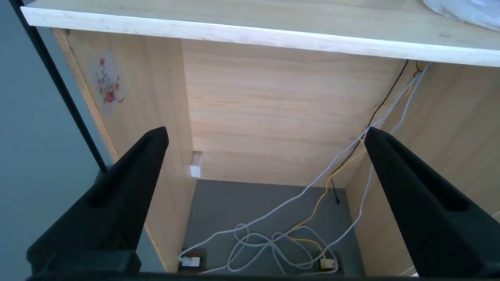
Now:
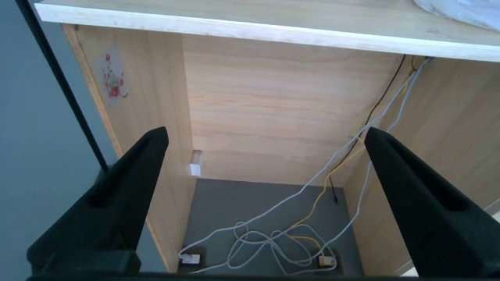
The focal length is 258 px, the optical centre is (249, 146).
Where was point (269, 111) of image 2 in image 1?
[270, 112]
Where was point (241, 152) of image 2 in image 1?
[241, 153]
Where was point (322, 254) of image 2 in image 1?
[323, 256]
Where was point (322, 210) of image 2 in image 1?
[323, 211]
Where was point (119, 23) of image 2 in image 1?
[112, 28]
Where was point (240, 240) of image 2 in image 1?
[240, 243]
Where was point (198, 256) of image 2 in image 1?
[198, 259]
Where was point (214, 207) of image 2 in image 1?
[214, 208]
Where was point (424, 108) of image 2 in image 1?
[429, 110]
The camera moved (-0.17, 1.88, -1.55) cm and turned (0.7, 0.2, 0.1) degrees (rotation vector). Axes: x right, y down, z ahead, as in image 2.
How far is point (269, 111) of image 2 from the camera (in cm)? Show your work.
Same point in image 1: (270, 112)
Lens distortion: small
With the camera's turn undone = (270, 112) rotated by (-0.7, -0.2, -0.1) degrees = (269, 115)
Disparity in y = 115 − 111 = 4 px, too small to triangulate
Estimated depth ≈ 96.8 cm
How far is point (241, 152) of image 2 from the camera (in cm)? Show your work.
Same point in image 1: (241, 153)
Lens distortion: small
With the camera's turn undone = (241, 153) rotated by (-0.7, -0.2, -0.1) degrees = (240, 156)
Disparity in y = 156 − 152 = 4 px, too small to triangulate
Estimated depth ≈ 113.9 cm
